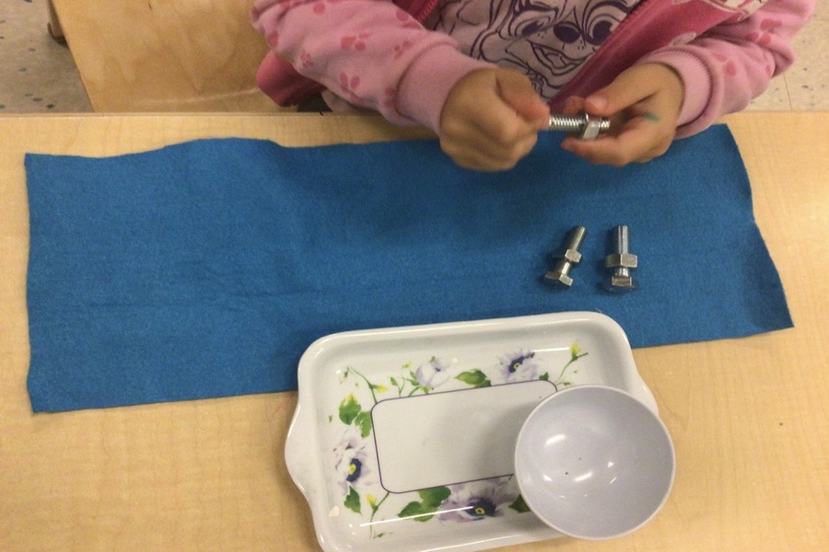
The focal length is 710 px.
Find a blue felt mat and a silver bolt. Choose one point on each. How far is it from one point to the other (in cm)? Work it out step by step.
Blue felt mat: pixel (357, 258), depth ~ 57.2 cm
Silver bolt: pixel (621, 262), depth ~ 58.4 cm
Gap in the image plane ~ 21.7 cm
Depth gap = 58.4 - 57.2 = 1.2 cm
Distance = sqrt(gap in the image plane**2 + depth gap**2) = sqrt(21.7**2 + 1.2**2) = 21.7 cm
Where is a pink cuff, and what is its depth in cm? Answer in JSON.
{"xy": [433, 83], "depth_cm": 50.7}
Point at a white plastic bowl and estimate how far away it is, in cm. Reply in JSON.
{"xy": [594, 463], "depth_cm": 53.9}
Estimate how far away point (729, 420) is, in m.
0.577
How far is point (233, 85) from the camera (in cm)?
67.8
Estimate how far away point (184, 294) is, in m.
0.535
